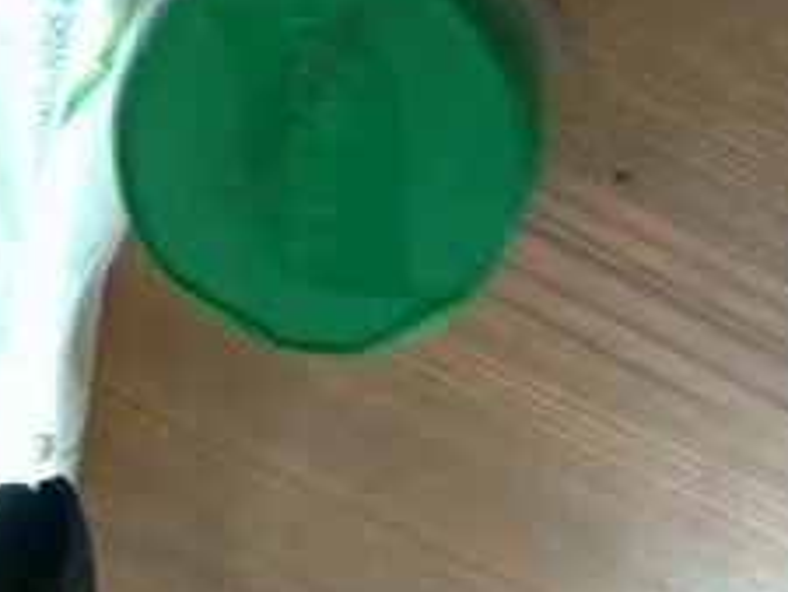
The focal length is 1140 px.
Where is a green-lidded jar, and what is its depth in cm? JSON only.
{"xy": [337, 85], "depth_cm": 17.2}
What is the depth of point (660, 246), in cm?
25.8
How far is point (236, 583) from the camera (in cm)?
29.7
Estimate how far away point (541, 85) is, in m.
0.189
